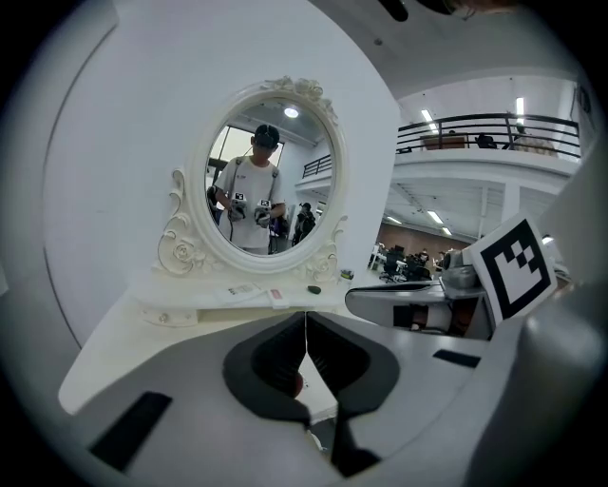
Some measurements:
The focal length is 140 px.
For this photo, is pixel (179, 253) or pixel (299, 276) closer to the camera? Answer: pixel (179, 253)
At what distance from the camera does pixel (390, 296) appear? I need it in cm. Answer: 11.0 cm
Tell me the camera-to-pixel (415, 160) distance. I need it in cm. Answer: 201.7 cm
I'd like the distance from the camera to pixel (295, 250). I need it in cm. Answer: 54.0 cm
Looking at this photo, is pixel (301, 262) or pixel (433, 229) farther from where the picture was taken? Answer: pixel (433, 229)
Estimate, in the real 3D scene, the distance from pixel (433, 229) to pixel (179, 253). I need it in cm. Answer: 641.1 cm
